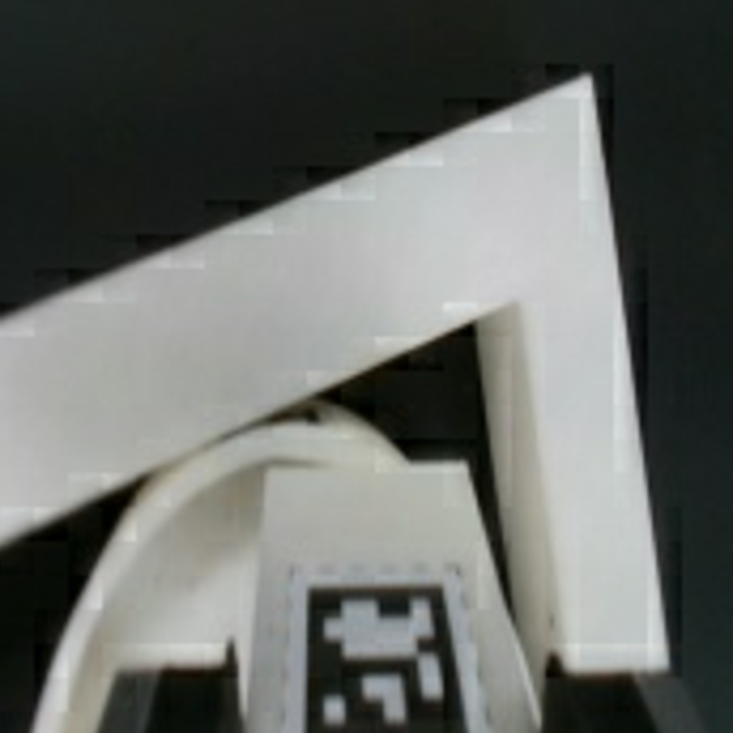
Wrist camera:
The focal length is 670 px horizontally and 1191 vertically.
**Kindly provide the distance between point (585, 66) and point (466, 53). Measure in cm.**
Approximately 2.9 centimeters.

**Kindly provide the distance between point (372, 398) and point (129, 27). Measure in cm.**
Approximately 6.9 centimeters.

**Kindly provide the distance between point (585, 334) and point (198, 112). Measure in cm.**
Approximately 8.4 centimeters.

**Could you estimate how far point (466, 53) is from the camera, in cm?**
Approximately 15.5 centimeters.

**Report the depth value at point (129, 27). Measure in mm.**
Approximately 142 millimeters.

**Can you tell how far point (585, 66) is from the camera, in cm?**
Approximately 15.9 centimeters.

